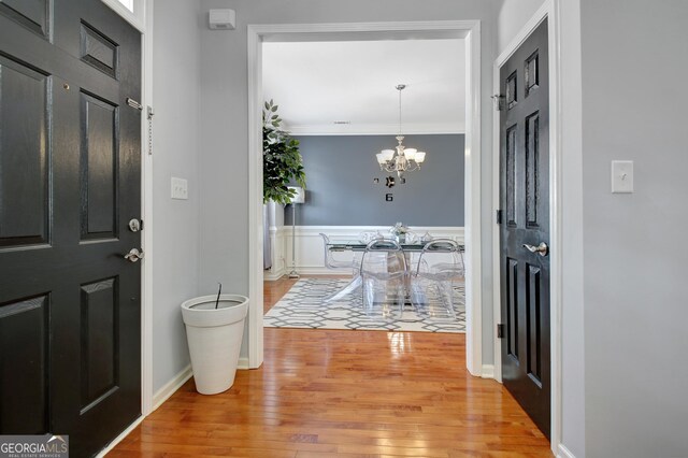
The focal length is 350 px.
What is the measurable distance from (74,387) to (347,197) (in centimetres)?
544

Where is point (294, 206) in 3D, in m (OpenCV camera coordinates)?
(-0.95, -0.42, 6.62)

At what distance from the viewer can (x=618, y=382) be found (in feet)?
4.38

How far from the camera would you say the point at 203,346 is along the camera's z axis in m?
2.01

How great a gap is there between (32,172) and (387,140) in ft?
19.0

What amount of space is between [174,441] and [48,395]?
0.59 meters

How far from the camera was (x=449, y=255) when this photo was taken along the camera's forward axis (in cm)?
628

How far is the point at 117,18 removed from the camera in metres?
1.63

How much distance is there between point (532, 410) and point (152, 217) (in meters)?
2.24

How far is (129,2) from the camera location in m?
1.74

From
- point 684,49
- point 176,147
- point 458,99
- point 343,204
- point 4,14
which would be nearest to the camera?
point 4,14

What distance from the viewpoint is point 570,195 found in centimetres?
142

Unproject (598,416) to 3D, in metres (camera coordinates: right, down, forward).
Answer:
(0.98, 0.73, 1.34)

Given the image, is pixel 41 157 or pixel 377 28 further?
pixel 377 28

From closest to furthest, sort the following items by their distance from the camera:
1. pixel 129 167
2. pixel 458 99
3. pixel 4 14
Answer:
pixel 4 14 < pixel 129 167 < pixel 458 99

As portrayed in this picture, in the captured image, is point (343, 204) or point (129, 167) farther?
point (343, 204)

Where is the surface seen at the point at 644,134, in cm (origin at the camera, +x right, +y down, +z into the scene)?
(116, -36, 134)

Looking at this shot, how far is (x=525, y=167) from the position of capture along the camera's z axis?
1882 mm

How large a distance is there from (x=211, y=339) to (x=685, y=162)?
236cm

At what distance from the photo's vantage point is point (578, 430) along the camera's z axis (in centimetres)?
137

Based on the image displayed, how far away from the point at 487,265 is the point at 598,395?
104 centimetres

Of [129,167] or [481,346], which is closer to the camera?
[129,167]

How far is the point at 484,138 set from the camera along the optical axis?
7.54 feet
